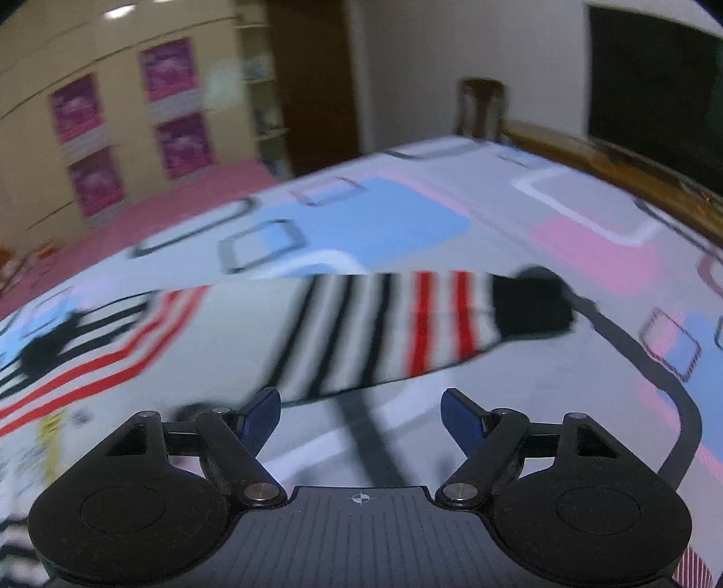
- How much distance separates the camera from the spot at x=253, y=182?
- 4.8 ft
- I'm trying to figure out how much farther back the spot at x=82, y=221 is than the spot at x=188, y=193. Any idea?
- 1.0 ft
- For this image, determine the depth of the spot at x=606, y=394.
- 0.6 ft
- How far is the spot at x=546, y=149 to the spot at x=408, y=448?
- 5.2 ft
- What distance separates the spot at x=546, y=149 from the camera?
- 4.1 ft
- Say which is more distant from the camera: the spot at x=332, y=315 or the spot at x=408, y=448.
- the spot at x=332, y=315
